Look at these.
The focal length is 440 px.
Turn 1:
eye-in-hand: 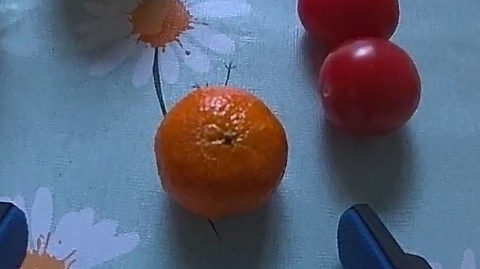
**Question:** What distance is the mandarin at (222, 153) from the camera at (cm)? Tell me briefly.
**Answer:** Around 11 cm.

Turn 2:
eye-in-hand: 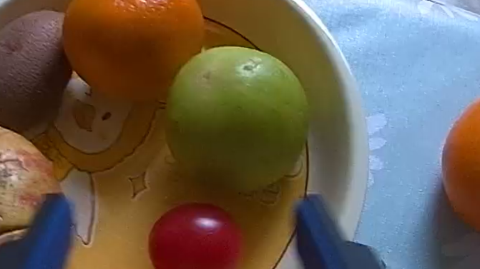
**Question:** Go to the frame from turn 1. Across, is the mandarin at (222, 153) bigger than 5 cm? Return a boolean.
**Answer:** false

